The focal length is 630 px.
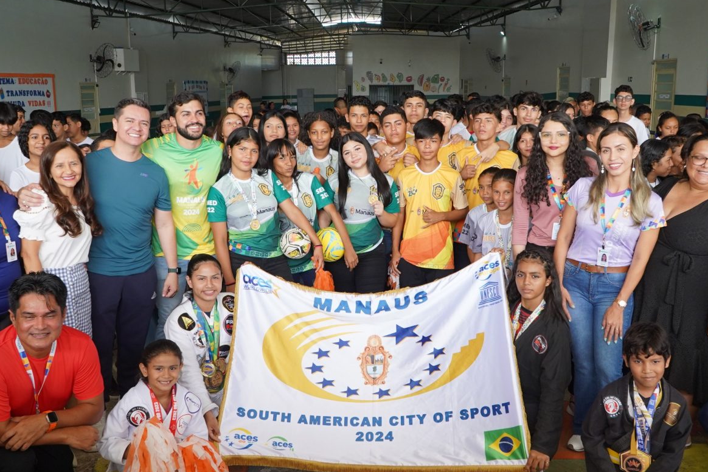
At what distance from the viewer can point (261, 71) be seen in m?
32.1

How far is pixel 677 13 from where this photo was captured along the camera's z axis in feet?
32.2

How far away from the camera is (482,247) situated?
12.2ft

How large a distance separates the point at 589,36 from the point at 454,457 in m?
12.5

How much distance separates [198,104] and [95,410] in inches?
66.9

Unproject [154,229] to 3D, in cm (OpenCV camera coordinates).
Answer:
(-110, -4, 346)

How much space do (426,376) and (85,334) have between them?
1496 millimetres

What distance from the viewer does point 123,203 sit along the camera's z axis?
3.18m

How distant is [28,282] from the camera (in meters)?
2.49

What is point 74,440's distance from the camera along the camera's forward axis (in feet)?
8.30

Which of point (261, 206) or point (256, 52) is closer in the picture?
point (261, 206)

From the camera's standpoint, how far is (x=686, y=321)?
294 cm

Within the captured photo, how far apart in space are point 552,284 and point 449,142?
2.33 meters

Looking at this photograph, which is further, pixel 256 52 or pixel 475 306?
pixel 256 52

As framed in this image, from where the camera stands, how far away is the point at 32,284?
248 cm

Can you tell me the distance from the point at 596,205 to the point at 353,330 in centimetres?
127

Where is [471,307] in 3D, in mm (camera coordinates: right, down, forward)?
(515, 314, 2755)

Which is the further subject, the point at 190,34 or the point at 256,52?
the point at 256,52

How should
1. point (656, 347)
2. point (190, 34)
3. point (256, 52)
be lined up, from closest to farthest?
1. point (656, 347)
2. point (190, 34)
3. point (256, 52)

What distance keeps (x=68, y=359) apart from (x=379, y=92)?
19320 mm

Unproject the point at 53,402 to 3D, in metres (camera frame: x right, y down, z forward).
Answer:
(-1.27, 0.70, 2.65)

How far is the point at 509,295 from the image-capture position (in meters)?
3.02

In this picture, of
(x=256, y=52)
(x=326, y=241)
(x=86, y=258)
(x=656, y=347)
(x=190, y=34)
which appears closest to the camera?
(x=656, y=347)
